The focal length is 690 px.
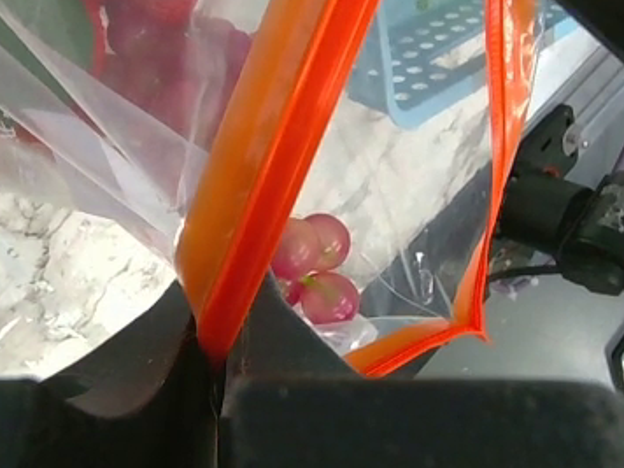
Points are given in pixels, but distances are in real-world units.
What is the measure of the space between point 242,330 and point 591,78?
2.034ft

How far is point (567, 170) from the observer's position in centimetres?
64.6

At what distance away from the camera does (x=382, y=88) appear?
337 mm

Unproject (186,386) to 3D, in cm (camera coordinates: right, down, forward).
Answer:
(-1.4, 1.6, 7.5)

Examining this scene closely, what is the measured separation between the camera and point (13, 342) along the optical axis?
332 millimetres

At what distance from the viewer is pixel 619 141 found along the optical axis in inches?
27.97

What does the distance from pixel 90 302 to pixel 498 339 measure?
43.8cm

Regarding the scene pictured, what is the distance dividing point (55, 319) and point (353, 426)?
339mm

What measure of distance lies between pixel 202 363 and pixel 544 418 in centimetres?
5.6

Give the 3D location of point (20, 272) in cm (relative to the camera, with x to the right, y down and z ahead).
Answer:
(-14.0, 1.9, 32.2)

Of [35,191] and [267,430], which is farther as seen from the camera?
[35,191]

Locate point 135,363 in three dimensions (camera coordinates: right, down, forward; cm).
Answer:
(-2.1, 1.6, 8.3)

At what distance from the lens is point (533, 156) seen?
59.7 centimetres

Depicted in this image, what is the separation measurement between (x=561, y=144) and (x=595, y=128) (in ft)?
0.221

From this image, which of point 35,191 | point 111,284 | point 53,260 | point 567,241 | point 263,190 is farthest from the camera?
point 567,241

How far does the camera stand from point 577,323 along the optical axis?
2.605ft

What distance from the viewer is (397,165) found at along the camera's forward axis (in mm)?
488

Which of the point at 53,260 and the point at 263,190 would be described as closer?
the point at 263,190

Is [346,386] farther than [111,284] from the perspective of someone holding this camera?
No

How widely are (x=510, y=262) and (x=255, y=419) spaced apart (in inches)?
23.36

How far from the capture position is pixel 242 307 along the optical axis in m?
0.099

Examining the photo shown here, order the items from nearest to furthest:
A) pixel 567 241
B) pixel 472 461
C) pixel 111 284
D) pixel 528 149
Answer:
pixel 472 461 → pixel 111 284 → pixel 567 241 → pixel 528 149

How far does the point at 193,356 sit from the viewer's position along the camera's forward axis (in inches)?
3.55
